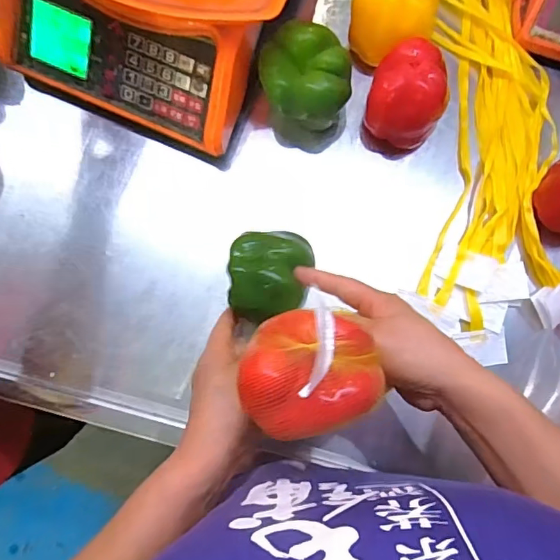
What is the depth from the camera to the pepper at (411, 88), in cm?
46.4
